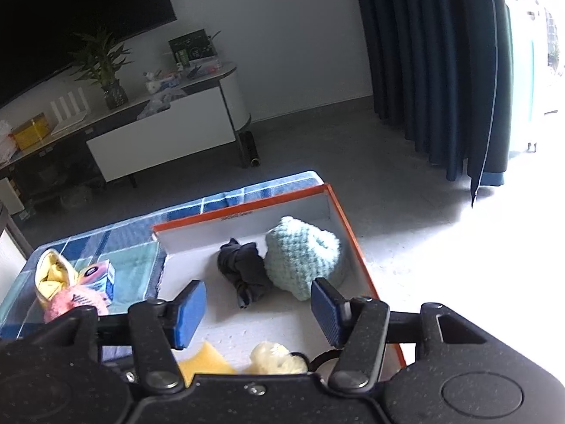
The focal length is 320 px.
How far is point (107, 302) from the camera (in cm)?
35.0
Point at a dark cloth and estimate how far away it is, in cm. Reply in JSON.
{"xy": [244, 271], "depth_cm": 31.3}
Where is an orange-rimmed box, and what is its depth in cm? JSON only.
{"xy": [359, 252], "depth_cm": 27.3}
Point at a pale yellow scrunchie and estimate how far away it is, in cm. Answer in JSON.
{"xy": [276, 358], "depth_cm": 21.9}
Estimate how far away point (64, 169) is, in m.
1.44
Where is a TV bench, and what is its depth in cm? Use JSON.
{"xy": [159, 130], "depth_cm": 119.4}
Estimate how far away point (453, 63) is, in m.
0.75
